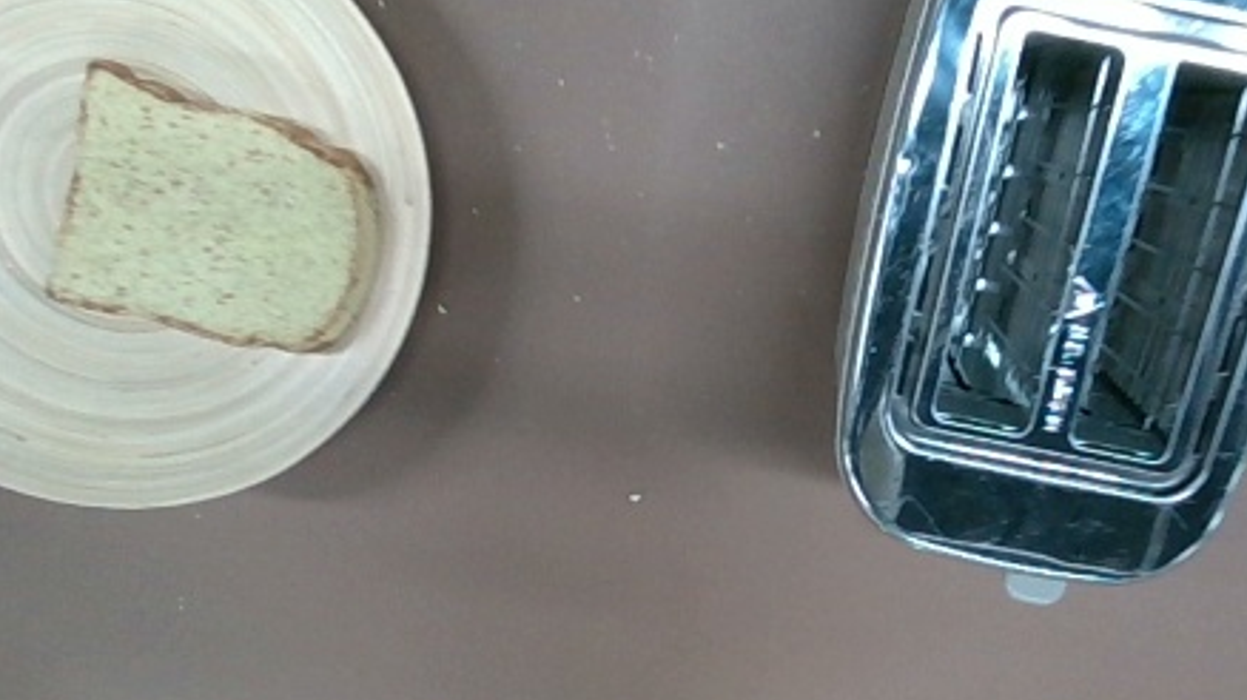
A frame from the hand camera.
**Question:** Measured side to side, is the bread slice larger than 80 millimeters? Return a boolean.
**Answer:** True

